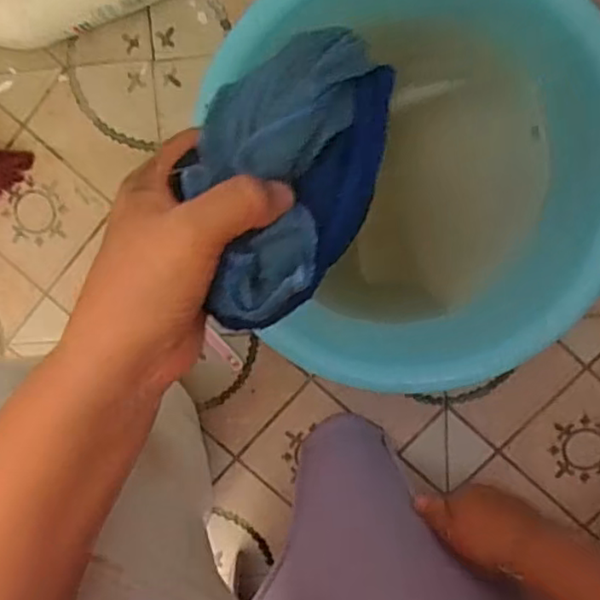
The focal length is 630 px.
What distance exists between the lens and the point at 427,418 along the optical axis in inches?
27.93

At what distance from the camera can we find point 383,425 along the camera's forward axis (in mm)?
713

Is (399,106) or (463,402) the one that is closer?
(399,106)

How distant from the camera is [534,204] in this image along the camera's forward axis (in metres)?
0.565

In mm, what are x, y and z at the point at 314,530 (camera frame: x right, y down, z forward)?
(13, 212, 579)

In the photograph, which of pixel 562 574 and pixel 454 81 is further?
pixel 454 81

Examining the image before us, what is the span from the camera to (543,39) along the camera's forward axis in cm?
52.1

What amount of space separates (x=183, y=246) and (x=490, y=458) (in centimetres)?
56.7

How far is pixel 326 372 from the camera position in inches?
24.50

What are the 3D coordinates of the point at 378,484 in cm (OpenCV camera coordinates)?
(7.4, 17.5, 60.0)

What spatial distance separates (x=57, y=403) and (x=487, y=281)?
1.448 ft

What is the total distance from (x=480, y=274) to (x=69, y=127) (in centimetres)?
45.4

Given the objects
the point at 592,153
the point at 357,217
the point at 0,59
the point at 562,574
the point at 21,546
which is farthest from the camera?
the point at 0,59

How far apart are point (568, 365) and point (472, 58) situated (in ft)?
1.125

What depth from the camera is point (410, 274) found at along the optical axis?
607 mm

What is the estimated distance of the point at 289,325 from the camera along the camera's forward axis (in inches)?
24.06

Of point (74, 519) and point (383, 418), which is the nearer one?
point (74, 519)

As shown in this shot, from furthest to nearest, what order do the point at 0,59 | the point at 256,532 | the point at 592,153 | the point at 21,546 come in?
the point at 256,532 > the point at 0,59 > the point at 592,153 > the point at 21,546

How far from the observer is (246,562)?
73.6 cm

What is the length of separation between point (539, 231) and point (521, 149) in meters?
0.073

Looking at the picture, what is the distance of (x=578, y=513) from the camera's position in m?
0.713

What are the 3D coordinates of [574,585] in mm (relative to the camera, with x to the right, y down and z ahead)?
(181, 188, 421)

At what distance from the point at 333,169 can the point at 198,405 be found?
0.492 m
